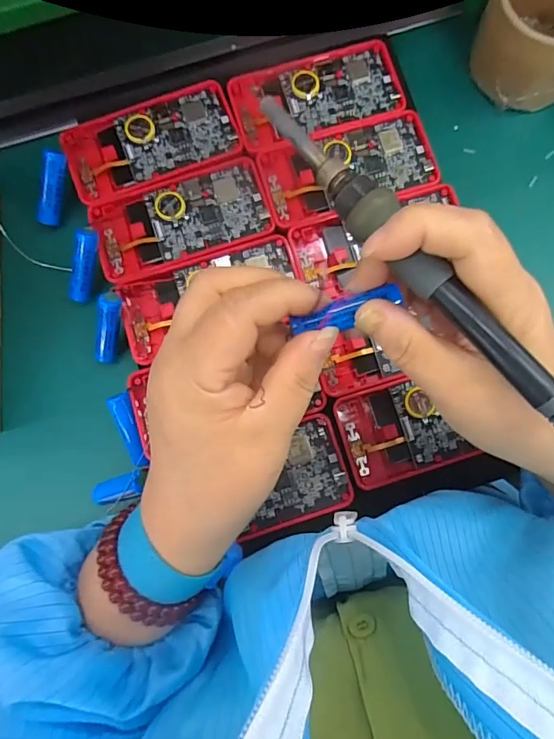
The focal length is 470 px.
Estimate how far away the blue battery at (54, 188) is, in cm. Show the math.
Endpoints: (56, 151), (48, 226)
Physical size ≈ 5.5 cm
Size in pixels = √((56 - 48)² + (226 - 151)²) = 75 px
Depth = focal length × physical size / size in pixels = 470 × 5.5 / 75 = 34.5 cm
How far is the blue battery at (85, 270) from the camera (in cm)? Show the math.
Endpoints: (88, 227), (79, 303)
Physical size ≈ 5.3 cm
Size in pixels = √((88 - 79)² + (303 - 227)²) = 77 px
Depth = focal length × physical size / size in pixels = 470 × 5.3 / 77 = 32.4 cm
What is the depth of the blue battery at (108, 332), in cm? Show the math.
Endpoints: (109, 291), (107, 364)
Physical size ≈ 4.9 cm
Size in pixels = √((109 - 107)² + (364 - 291)²) = 73 px
Depth = focal length × physical size / size in pixels = 470 × 4.9 / 73 = 31.5 cm
